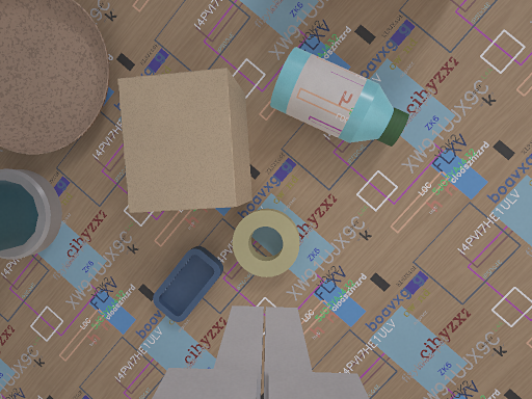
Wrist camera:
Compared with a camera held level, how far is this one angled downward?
83°
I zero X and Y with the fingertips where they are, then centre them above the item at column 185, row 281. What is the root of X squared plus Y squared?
10.6 cm
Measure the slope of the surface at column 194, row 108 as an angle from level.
0°
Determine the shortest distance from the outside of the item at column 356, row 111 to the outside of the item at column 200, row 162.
2.5 cm
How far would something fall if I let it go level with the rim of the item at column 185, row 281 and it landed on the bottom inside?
0.8 cm
